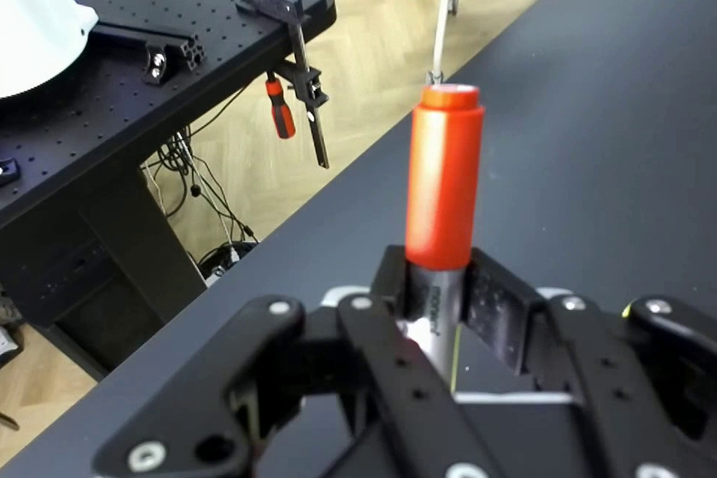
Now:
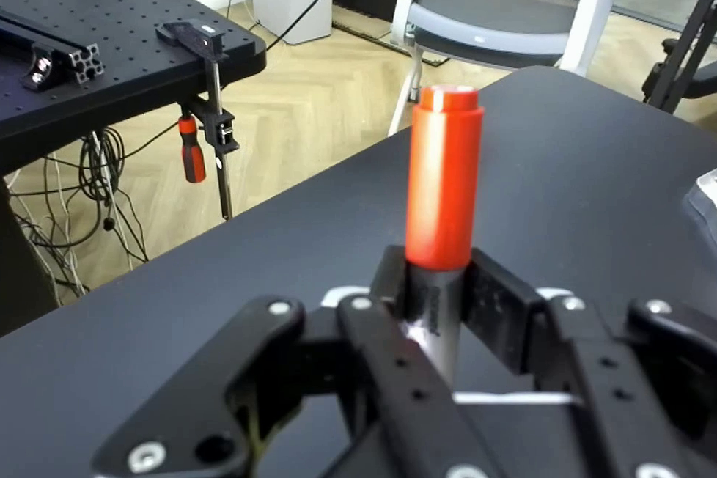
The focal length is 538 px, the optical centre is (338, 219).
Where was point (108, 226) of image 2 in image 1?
[196, 192]
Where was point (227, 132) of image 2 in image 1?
[316, 87]
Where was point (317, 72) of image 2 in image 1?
[347, 2]
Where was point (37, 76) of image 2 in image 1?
[155, 71]
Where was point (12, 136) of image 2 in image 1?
[151, 129]
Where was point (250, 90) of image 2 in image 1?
hidden
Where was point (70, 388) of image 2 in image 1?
hidden
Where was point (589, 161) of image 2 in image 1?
[665, 47]
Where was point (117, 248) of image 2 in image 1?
[204, 210]
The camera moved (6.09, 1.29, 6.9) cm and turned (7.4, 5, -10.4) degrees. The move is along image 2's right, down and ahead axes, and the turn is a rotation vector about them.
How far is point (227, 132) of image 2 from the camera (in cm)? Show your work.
Match in image 1: (316, 87)
Lens distortion: small
Without the rotation = (316, 87) rotated by (-7.4, -5, 10.4) degrees = (288, 152)
Shift in x = 288 - 227 = 61 px
Pixels from centre = 288 - 338 = -50 px
Depth = (focal length * move right - pixels from centre * move ahead) / shift = (538 * 6.09 - (-50) * 6.9) / 61 = (3276.42 - (-345)) / 61 = 3621.42 / 61 = 59.4 cm
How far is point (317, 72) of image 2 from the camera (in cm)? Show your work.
Match in image 1: (347, 2)
Lens distortion: small
Without the rotation = (347, 2) rotated by (-7.4, -5, 10.4) degrees = (332, 80)
Shift in x = 332 - 317 = 15 px
Pixels from centre = 332 - 338 = -6 px
Depth = (focal length * move right - pixels from centre * move ahead) / shift = (538 * 6.09 - (-6) * 6.9) / 15 = (3276.42 - (-41.4)) / 15 = 3317.82 / 15 = 221.2 cm
